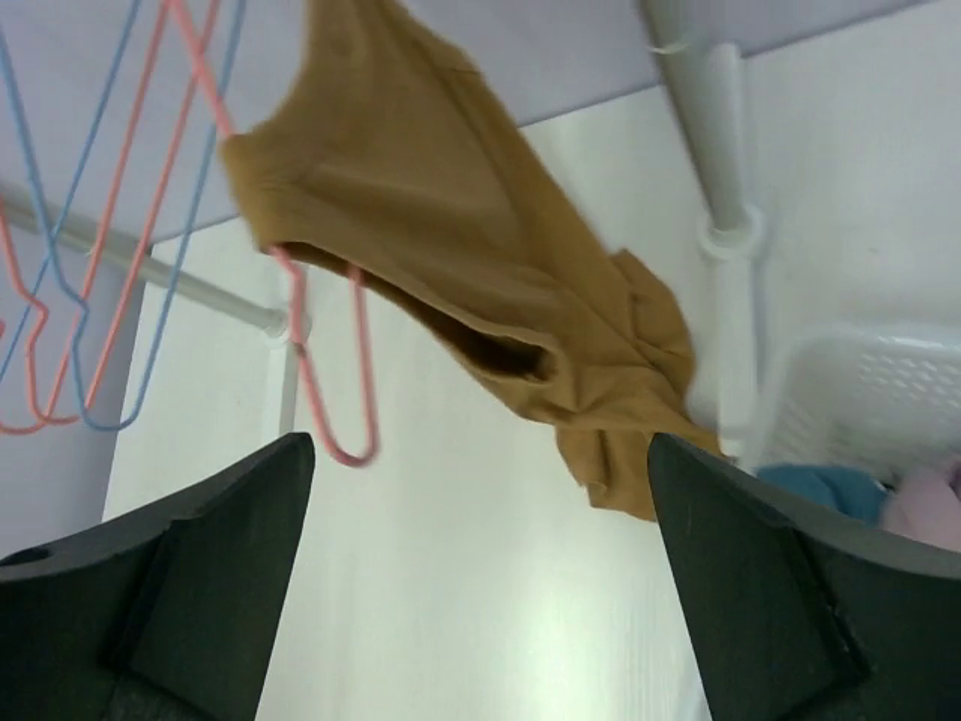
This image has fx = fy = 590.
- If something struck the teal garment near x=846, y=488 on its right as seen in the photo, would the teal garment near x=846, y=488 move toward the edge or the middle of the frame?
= the middle
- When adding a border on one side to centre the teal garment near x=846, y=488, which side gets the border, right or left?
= right
